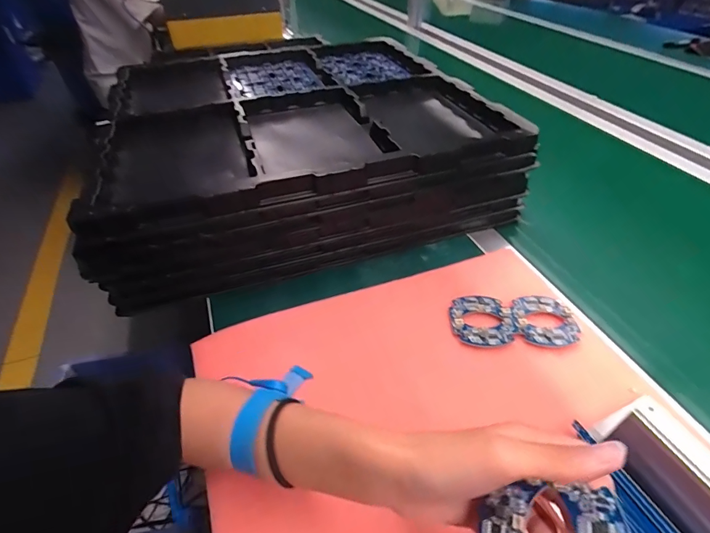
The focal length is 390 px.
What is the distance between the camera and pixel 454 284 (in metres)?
0.443

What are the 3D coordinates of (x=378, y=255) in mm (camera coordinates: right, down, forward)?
(30, -15, 510)

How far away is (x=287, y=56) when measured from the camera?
73.1 cm

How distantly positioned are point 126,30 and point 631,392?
1.704 m

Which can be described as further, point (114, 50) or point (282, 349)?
point (114, 50)

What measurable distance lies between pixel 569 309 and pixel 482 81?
0.879 m

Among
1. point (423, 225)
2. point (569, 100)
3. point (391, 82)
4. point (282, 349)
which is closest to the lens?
point (282, 349)

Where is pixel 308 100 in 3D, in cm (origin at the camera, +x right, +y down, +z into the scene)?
(-7.1, -25.4, 59.7)

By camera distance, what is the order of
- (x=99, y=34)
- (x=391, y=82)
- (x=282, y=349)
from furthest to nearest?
1. (x=99, y=34)
2. (x=391, y=82)
3. (x=282, y=349)

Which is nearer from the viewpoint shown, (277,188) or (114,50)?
(277,188)

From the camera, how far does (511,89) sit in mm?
1049

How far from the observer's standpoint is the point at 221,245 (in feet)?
1.383

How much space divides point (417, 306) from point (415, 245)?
4.99 inches

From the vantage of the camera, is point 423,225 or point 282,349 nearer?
point 282,349

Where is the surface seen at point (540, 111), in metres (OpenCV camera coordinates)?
(0.481, -0.402, 1.012)

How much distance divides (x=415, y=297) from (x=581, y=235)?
35.11 inches

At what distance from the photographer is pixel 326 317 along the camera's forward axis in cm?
40.3

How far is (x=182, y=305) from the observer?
45.0 cm

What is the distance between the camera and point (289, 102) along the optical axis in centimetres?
59.2

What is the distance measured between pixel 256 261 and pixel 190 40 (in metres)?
1.081

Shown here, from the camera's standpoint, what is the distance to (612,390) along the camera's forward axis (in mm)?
362

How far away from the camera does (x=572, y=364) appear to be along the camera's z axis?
1.237ft

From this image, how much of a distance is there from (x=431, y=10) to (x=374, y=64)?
1565mm
